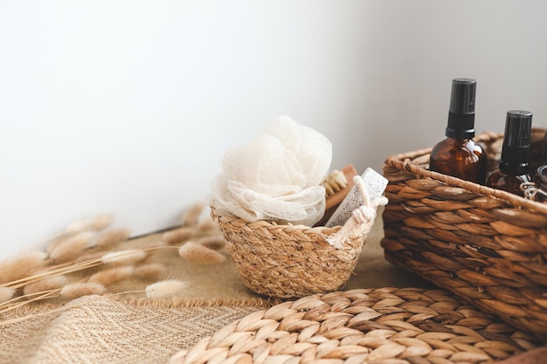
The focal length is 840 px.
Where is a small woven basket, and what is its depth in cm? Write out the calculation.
Pixel: (291, 255)
Opposite edges: (226, 248), (357, 258)
Size in pixels = √((357 - 226)² + (258 - 248)²) = 131 px
Actual size ≈ 11.6 cm
Depth = focal length · actual size / size in pixels = 840 · 11.6 / 131 = 74.4 cm
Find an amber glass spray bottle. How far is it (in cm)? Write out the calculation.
Pixel: (460, 138)
Opposite edges: (460, 177), (461, 78)
Size in pixels = √((461 - 460)² + (177 - 78)²) = 99 px
Actual size ≈ 9.1 cm
Depth = focal length · actual size / size in pixels = 840 · 9.1 / 99 = 77.2 cm
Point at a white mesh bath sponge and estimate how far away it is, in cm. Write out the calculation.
Pixel: (275, 175)
Opposite edges: (211, 204), (331, 150)
Size in pixels = √((331 - 211)² + (204 - 150)²) = 132 px
Actual size ≈ 11.6 cm
Depth = focal length · actual size / size in pixels = 840 · 11.6 / 132 = 73.8 cm
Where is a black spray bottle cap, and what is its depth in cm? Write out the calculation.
Pixel: (516, 141)
Opposite edges: (513, 172), (520, 110)
Size in pixels = √((520 - 513)² + (172 - 110)²) = 62 px
Actual size ≈ 5.6 cm
Depth = focal length · actual size / size in pixels = 840 · 5.6 / 62 = 75.9 cm
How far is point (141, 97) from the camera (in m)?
0.873
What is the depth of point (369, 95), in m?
1.002
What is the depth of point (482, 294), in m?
0.712
